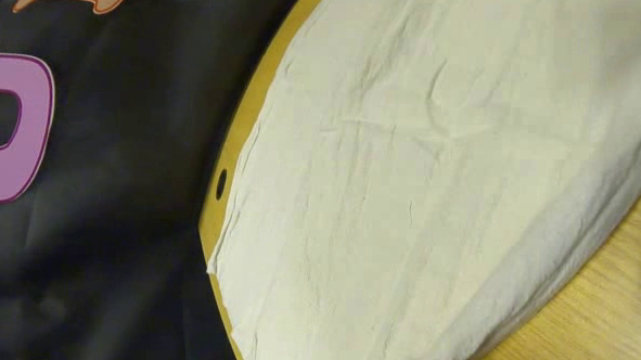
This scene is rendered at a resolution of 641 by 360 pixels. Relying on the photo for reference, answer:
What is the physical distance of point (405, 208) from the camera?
0.15 metres

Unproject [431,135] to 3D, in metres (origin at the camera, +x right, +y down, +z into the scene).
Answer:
(0.048, -0.024, 0.150)

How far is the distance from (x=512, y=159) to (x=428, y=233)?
0.05 metres

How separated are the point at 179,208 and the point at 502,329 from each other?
2.148 feet

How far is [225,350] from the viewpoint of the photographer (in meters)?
0.66

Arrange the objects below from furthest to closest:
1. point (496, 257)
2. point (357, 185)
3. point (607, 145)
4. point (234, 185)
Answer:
point (234, 185) → point (357, 185) → point (496, 257) → point (607, 145)

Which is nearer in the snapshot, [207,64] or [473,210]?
[473,210]

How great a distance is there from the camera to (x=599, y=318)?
71mm

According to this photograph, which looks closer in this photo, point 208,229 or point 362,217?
point 362,217

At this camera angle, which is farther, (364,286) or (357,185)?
(357,185)

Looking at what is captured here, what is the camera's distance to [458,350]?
10.3 centimetres

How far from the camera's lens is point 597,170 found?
0.259ft

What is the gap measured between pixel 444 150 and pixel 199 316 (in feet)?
2.22

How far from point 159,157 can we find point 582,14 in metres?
0.64

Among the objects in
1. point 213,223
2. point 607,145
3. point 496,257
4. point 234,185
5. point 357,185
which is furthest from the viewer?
point 213,223

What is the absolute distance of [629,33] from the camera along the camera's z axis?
77 millimetres

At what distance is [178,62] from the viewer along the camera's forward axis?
0.56 meters

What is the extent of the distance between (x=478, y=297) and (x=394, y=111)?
117 mm

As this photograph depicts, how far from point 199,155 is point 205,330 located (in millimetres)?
397

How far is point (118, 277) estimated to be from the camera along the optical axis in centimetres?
57.2

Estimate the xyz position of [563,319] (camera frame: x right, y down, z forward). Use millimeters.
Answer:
(76, 49, 82)

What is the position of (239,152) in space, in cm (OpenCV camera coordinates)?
(-11.9, -4.8, 49.8)

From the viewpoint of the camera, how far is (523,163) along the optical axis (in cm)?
10.6
